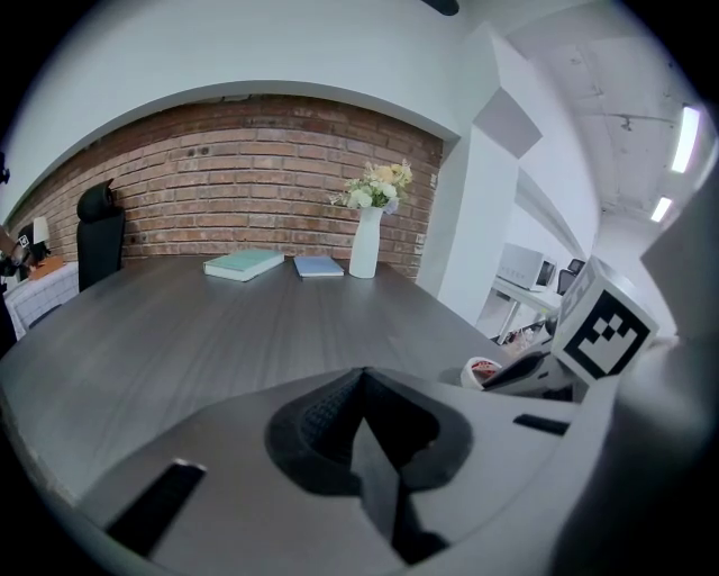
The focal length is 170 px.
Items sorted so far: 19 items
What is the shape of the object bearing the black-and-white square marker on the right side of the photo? The object bearing the marker is shaped like a cube.
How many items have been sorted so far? 19 items.
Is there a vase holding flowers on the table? Yes, there is.
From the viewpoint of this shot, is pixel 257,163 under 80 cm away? Yes
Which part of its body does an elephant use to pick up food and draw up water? An elephant uses its trunk to pick up food and draw up water.
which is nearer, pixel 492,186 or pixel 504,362 Pixel 504,362
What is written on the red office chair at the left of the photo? The chair is black, not red, and no writing is visible on it.
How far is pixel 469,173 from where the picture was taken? 54.2 cm
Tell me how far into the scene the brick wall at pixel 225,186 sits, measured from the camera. 48.9 cm
